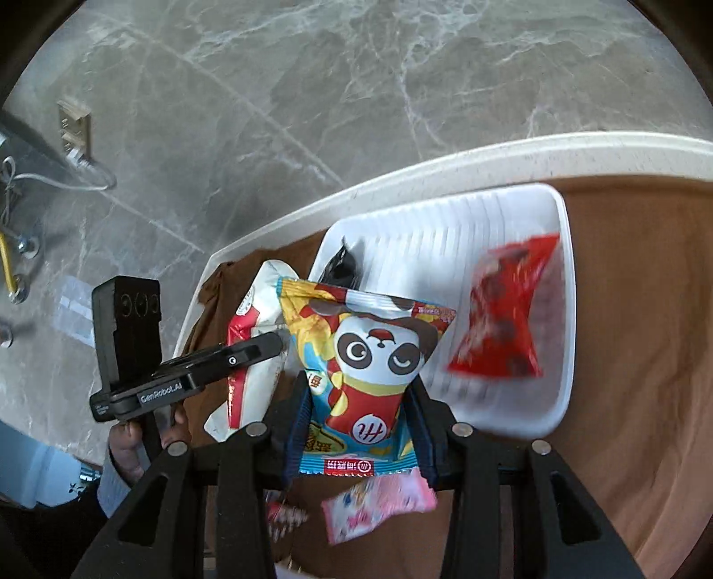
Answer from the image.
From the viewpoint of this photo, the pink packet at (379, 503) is 0.178 metres away.
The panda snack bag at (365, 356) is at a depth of 0.094 metres.
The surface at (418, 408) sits 0.087 metres from the camera.
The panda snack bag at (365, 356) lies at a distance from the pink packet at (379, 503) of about 0.171 metres.
